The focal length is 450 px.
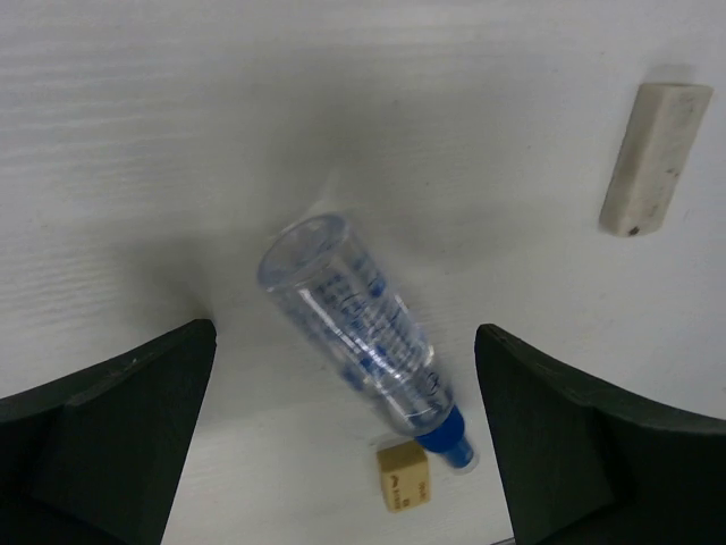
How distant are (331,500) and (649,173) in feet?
0.635

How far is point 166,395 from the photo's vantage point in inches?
4.47

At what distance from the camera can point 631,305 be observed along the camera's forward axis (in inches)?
8.02

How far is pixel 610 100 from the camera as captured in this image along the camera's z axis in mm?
149

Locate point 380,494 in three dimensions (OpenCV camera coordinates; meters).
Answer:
(0.011, 0.108, 0.221)

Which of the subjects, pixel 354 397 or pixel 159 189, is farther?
pixel 354 397

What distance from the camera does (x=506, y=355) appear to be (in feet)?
0.385

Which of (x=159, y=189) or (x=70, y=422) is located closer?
(x=70, y=422)

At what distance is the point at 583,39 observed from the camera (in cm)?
13.6

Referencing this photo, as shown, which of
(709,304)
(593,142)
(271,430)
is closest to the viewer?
(593,142)

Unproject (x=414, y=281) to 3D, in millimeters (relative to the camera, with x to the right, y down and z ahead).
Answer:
(21, 1, 163)

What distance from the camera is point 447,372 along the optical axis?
0.628ft

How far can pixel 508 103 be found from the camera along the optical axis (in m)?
0.140

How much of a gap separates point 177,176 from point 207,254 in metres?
0.025

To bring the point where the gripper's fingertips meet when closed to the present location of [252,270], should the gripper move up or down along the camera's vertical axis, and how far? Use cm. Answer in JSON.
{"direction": "up", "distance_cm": 2.0}

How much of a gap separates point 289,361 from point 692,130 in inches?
6.44

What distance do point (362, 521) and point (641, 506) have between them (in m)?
0.193

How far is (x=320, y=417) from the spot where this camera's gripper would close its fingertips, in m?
0.054

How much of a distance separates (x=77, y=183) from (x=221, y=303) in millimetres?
54

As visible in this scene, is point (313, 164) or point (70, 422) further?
point (313, 164)

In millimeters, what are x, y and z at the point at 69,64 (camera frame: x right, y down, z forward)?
(-69, -51, 105)

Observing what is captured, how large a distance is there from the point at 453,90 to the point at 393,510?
0.185 metres

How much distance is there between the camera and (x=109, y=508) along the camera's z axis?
0.291 ft

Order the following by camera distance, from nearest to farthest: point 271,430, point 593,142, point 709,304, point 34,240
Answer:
point 34,240
point 593,142
point 271,430
point 709,304

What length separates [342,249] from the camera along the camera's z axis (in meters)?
0.139

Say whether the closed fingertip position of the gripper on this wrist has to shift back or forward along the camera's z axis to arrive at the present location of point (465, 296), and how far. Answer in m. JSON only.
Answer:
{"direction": "forward", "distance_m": 0.024}

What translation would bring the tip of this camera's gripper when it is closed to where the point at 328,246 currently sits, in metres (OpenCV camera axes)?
(-0.004, -0.027, -0.011)
